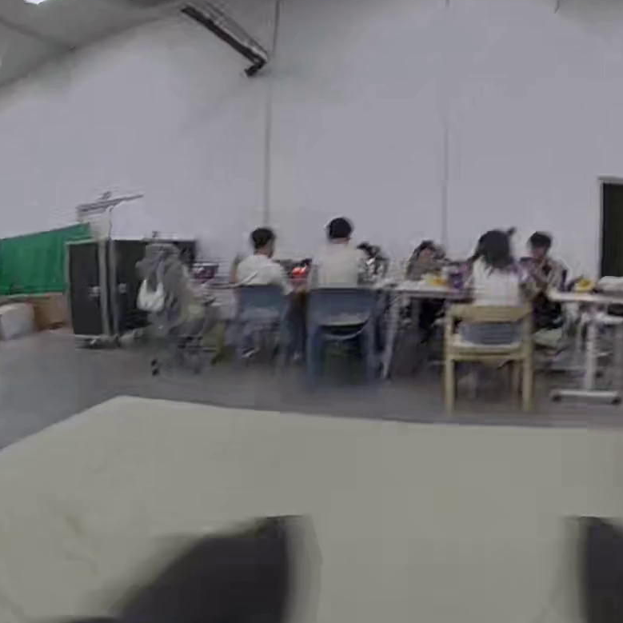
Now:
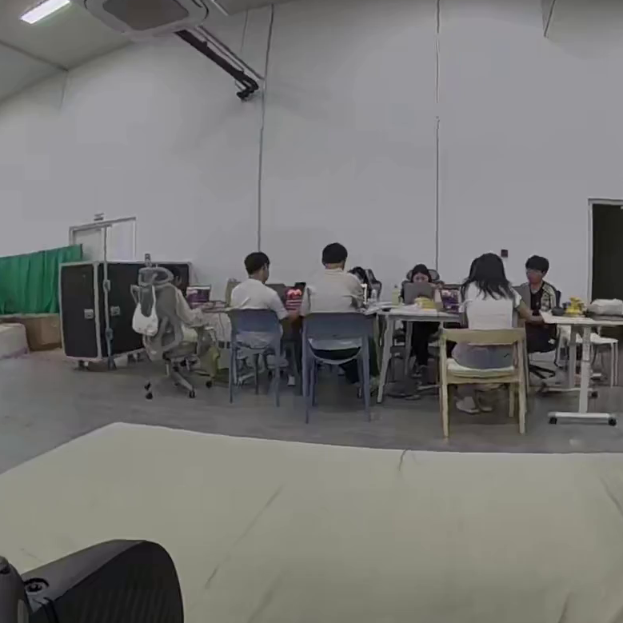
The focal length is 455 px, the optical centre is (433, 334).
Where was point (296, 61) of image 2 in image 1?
[304, 38]
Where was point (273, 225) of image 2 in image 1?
[280, 203]
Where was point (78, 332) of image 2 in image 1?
[85, 310]
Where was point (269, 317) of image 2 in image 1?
[274, 292]
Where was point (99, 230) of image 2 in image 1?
[106, 208]
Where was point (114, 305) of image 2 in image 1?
[121, 282]
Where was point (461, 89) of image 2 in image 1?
[470, 66]
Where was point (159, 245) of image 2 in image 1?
[166, 222]
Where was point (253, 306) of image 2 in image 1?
[259, 282]
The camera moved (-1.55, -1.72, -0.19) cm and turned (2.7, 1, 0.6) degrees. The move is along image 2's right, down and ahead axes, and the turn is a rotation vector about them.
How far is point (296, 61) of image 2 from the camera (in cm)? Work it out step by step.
Same point in image 1: (304, 38)
Lens distortion: too large to triangulate
Depth by eye ≈ 582.8 cm
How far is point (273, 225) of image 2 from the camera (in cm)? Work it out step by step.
Same point in image 1: (280, 203)
Lens distortion: too large to triangulate
Depth by eye ≈ 615.4 cm
